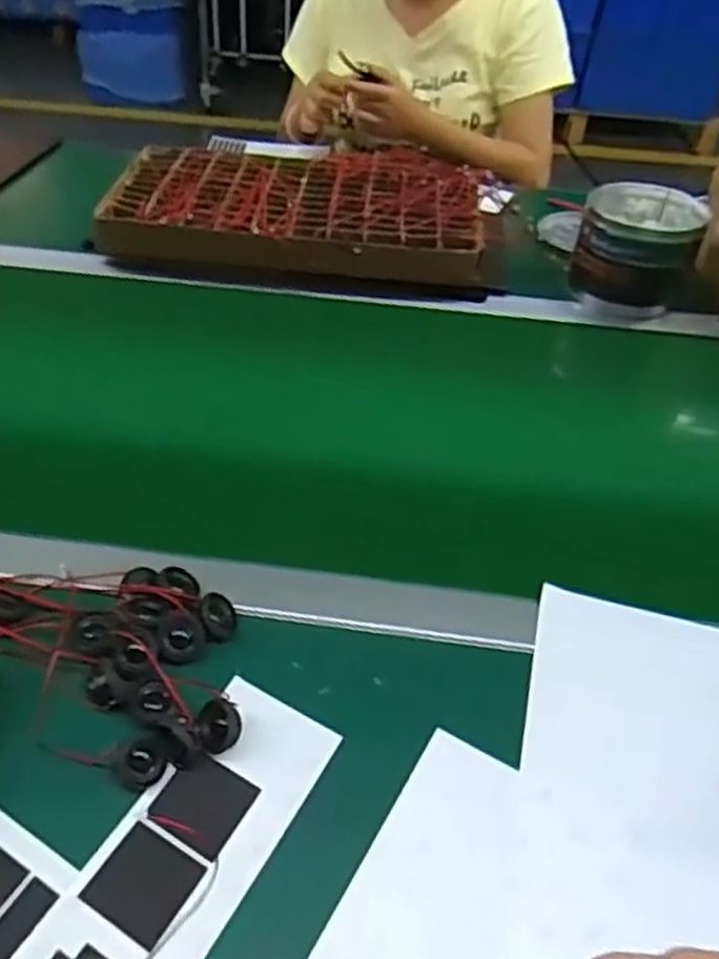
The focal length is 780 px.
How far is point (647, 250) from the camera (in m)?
0.837
